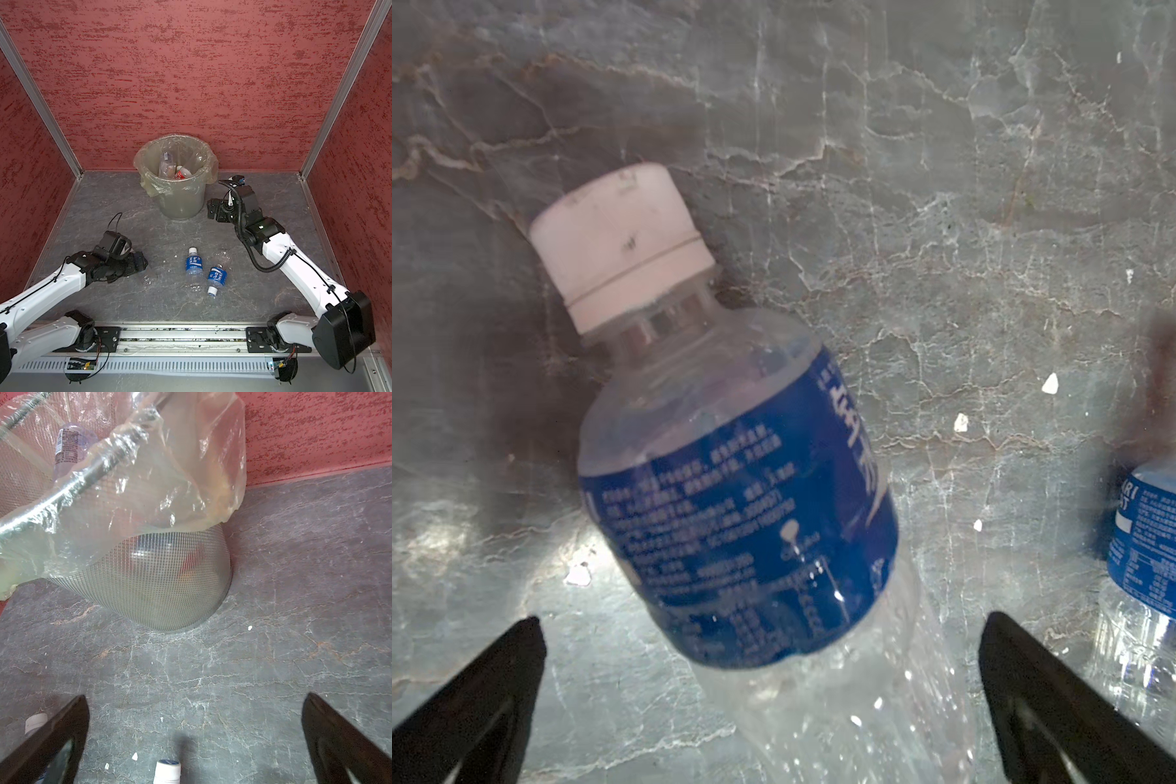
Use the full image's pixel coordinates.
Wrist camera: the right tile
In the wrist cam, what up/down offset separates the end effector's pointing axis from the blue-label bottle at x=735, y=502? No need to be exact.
The blue-label bottle at x=735, y=502 is 4 centimeters up.
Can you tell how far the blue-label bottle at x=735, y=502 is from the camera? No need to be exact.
Somewhere near 7 centimeters.
